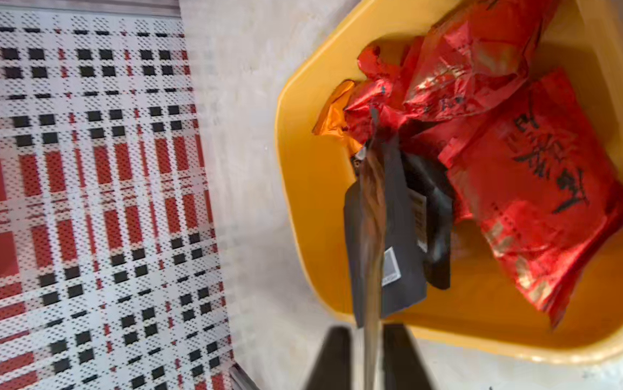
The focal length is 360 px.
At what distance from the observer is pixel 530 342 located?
0.450 ft

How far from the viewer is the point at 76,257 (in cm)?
74.6

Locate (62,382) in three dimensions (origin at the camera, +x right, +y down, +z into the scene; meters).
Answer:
(-0.427, 0.298, 0.745)

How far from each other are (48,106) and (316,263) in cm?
66.0

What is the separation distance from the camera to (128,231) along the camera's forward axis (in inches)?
30.89

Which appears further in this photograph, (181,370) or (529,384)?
(181,370)

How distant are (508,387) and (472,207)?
0.463 feet

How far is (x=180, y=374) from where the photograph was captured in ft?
2.757

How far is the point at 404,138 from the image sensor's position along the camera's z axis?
8.46 inches

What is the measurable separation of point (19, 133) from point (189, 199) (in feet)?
0.985

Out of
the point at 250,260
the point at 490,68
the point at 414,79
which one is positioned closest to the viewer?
the point at 490,68

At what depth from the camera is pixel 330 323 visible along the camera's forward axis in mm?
419

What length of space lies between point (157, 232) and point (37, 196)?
0.204m

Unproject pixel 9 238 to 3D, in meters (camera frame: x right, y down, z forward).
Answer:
(-0.500, 0.061, 0.700)

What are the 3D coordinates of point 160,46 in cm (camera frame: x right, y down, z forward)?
(-31.7, -30.0, 79.7)

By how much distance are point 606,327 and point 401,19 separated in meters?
0.160

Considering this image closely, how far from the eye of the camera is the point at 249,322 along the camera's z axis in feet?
2.214

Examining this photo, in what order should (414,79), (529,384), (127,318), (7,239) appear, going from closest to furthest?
(414,79) < (529,384) < (7,239) < (127,318)

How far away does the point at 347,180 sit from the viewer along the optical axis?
1.045ft

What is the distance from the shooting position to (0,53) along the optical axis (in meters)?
0.680

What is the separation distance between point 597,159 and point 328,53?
158mm

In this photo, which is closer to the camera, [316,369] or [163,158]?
[316,369]
